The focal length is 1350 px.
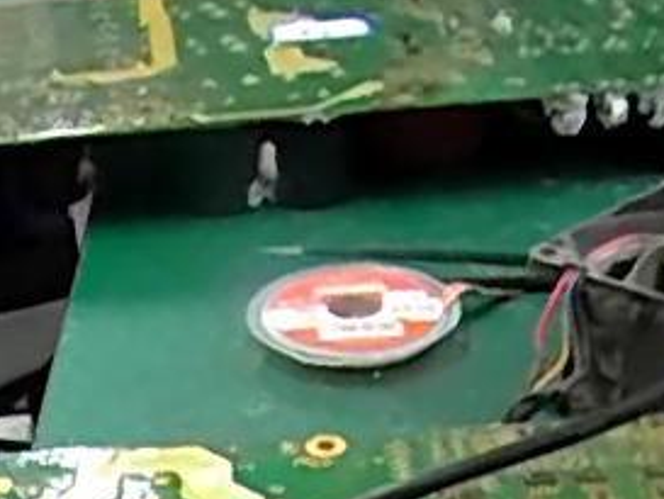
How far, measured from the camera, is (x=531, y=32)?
502 mm

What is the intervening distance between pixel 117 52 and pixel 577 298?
0.25 metres

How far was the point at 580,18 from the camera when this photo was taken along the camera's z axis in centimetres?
49.0

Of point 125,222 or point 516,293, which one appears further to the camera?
point 125,222

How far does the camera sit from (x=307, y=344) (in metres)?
0.34

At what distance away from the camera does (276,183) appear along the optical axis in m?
0.45

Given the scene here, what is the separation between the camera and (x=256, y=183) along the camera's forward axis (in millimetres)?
444

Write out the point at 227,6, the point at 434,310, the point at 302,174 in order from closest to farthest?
the point at 434,310 < the point at 302,174 < the point at 227,6

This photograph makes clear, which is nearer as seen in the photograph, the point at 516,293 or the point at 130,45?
the point at 516,293

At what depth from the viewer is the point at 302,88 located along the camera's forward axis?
448mm

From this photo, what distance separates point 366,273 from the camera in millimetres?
378

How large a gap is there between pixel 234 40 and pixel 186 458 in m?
0.28

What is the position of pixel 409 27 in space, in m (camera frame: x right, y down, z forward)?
(0.029, -0.083, 0.512)

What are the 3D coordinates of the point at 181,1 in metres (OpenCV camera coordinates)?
(-0.062, -0.103, 0.556)

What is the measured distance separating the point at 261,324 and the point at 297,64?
0.14 metres

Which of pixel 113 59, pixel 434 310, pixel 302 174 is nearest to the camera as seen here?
pixel 434 310

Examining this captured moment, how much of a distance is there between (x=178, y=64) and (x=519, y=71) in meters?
0.12

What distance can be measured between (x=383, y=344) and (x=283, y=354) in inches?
1.04

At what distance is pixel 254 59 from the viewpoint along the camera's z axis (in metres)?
0.49

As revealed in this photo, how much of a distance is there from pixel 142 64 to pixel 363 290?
0.16 metres

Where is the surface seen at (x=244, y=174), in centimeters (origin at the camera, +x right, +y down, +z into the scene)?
(-2.9, -2.5, 44.2)

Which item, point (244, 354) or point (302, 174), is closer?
point (244, 354)

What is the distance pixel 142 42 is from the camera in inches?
19.92
